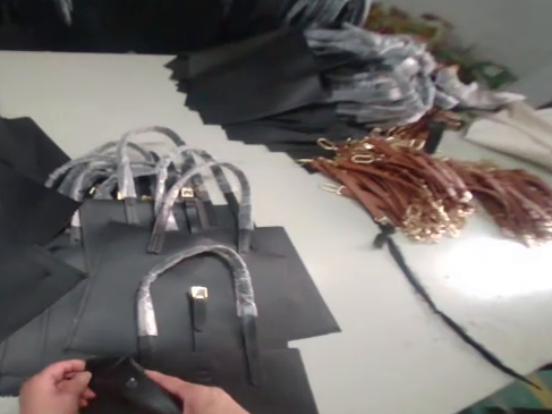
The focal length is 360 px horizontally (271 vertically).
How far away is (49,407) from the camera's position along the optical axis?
10.91 inches

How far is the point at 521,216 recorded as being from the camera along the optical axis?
1.09 m

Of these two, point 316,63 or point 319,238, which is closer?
point 319,238

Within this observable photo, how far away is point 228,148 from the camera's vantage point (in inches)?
34.51

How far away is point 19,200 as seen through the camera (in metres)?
0.50

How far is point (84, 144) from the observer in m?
0.68

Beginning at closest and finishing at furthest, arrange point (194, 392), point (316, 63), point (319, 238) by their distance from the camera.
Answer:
point (194, 392), point (319, 238), point (316, 63)

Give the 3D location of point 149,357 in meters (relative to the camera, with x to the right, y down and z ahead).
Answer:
(-0.164, 0.272, 0.424)

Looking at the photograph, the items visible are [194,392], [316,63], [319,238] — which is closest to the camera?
[194,392]

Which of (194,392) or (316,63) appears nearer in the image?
(194,392)

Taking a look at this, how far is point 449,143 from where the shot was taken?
1331mm

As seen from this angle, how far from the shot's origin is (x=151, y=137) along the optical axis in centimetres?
76.1

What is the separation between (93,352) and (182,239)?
0.28m

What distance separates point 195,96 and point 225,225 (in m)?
0.50

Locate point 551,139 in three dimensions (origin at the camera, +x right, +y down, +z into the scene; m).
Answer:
(0.752, -0.231, 1.363)

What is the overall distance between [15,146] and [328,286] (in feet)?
2.14

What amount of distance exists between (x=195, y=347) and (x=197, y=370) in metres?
0.04

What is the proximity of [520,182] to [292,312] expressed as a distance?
900mm

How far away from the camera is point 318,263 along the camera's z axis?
0.70 meters

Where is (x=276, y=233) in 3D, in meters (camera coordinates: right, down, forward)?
(-0.001, 0.069, 0.717)

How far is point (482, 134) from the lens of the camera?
139.0cm

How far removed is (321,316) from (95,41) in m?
1.32
